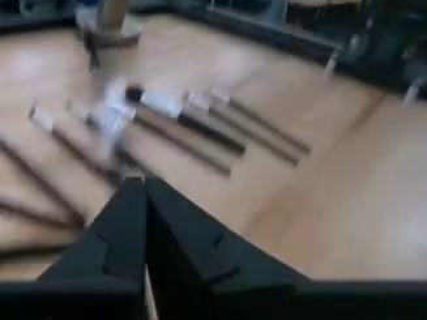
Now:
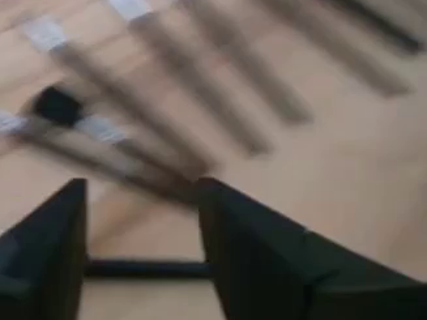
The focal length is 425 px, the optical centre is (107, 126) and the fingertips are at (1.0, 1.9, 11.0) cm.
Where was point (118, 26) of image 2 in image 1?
[36, 134]
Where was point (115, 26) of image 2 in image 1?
[34, 134]
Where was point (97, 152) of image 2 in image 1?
[16, 203]
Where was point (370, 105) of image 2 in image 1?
[212, 178]
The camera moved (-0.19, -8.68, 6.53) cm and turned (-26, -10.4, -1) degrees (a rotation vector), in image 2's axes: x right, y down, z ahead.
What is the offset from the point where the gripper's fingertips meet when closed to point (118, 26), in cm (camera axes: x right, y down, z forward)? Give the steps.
Match in image 1: (36, 134)
Lens distortion: small
Corrected for the turn = (36, 134) rotated by (26, 10.4, 1) degrees = (114, -71)
Shift in y = -71 - 26 = -97 px
Pixels from centre = -71 - 126 = -197 px
Depth = (focal length * move down - pixels from centre * move ahead) / shift = (425 * (-8.68) - (-197) * 6.53) / (-97) = (-3689 - (-1286.41)) / (-97) = -2402.59 / (-97) = 24.8 cm
Right of the camera = (x - centre x) * depth / focal length = (118 - 107) * 24.8 / 425 = 0.6 cm
Down from the camera = (y - centre y) * depth / focal length = (26 - 126) * 24.8 / 425 = -5.8 cm
From the fingertips = (right, down, depth) - fingertips = (0.6, -5.8, 24.8) - (1.0, 1.9, 11.0) = (-0.4, -7.7, 13.8) cm
Between the fingers? no
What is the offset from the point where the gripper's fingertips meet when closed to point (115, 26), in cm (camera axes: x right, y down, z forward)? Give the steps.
Match in image 1: (34, 134)
Lens distortion: small
Corrected for the turn = (34, 134) rotated by (26, 10.4, 1) degrees = (111, -71)
Shift in y = -71 - 26 = -97 px
Pixels from centre = -71 - 126 = -197 px
Depth = (focal length * move down - pixels from centre * move ahead) / shift = (425 * (-8.68) - (-197) * 6.53) / (-97) = (-3689 - (-1286.41)) / (-97) = -2402.59 / (-97) = 24.8 cm
Right of the camera = (x - centre x) * depth / focal length = (115 - 107) * 24.8 / 425 = 0.5 cm
Down from the camera = (y - centre y) * depth / focal length = (26 - 126) * 24.8 / 425 = -5.8 cm
From the fingertips = (right, down, depth) - fingertips = (0.5, -5.8, 24.8) - (1.0, 1.9, 11.0) = (-0.5, -7.7, 13.8) cm
Between the fingers? no
